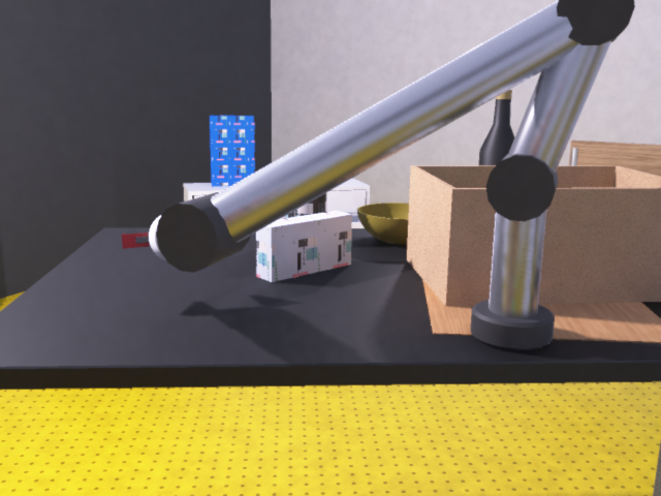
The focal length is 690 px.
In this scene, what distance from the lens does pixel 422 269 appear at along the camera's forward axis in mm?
1116

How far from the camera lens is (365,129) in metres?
0.746

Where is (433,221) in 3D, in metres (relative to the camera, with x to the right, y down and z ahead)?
(0.157, -0.040, 1.047)

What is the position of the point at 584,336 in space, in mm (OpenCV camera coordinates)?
(324, 113, 876)

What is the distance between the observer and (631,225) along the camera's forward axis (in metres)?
0.986

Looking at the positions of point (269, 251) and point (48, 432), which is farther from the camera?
point (48, 432)

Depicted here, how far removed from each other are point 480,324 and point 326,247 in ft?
1.246

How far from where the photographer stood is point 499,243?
2.725ft

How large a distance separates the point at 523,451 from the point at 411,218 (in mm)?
1198

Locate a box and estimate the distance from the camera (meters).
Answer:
(304, 245), 1.124 meters

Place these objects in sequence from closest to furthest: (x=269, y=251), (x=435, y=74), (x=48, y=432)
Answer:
(x=435, y=74) → (x=269, y=251) → (x=48, y=432)

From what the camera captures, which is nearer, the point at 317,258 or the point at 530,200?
the point at 530,200

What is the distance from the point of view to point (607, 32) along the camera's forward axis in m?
0.722

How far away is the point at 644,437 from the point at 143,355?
189.3 centimetres

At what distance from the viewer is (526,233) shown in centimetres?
81.0

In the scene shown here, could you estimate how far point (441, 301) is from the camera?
3.302 feet

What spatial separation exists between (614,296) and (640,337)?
0.142m

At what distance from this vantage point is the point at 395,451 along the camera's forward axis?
2073mm
